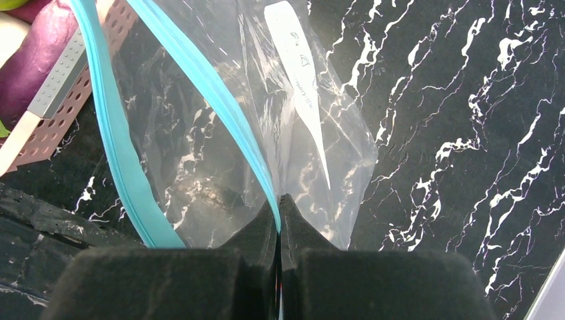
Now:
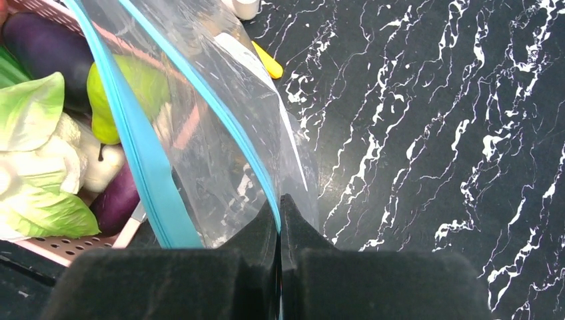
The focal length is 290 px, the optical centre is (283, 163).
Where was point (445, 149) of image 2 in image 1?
[454, 54]
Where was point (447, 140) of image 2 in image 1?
[457, 43]
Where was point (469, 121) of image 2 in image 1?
[485, 20]
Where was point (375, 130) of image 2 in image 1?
[371, 28]
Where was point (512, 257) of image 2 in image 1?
[519, 179]
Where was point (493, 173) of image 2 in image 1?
[507, 84]
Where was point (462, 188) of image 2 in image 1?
[470, 101]
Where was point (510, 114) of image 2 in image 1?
[534, 12]
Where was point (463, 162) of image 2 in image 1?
[473, 70]
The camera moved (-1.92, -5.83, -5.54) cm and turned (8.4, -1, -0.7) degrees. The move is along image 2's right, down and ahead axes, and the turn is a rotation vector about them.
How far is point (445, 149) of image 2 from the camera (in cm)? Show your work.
Match in image 1: (454, 54)
Lens distortion: small
Without the rotation = (454, 54) rotated by (-8.4, 1, 0.7) degrees = (455, 101)
Disparity in y = 101 - 149 = -48 px
Pixels from centre = 101 - 163 = -62 px
Depth = (focal length × move down - pixels from centre × move ahead) / disparity = (290 × (-5.83) - (-62) × (-5.54)) / (-48) = (-1690.7 - 343.48) / (-48) = -2034.18 / (-48) = 42.4 cm
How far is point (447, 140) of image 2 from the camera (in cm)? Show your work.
Match in image 1: (457, 43)
Lens distortion: small
Without the rotation = (457, 43) rotated by (-8.4, 1, 0.7) degrees = (457, 91)
Disparity in y = 91 - 140 = -49 px
Pixels from centre = 91 - 163 = -72 px
Depth = (focal length × move down - pixels from centre × move ahead) / disparity = (290 × (-5.83) - (-72) × (-5.54)) / (-49) = (-1690.7 - 398.88) / (-49) = -2089.58 / (-49) = 42.6 cm
